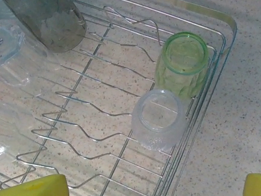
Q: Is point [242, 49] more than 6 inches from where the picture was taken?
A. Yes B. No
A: A
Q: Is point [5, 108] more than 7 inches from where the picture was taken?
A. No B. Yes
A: B
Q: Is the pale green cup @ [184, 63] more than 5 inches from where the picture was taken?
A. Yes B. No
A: A
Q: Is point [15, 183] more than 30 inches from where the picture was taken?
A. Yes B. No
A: B
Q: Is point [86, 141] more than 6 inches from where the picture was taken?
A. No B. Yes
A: B
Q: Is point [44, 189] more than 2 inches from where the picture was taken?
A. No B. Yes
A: B
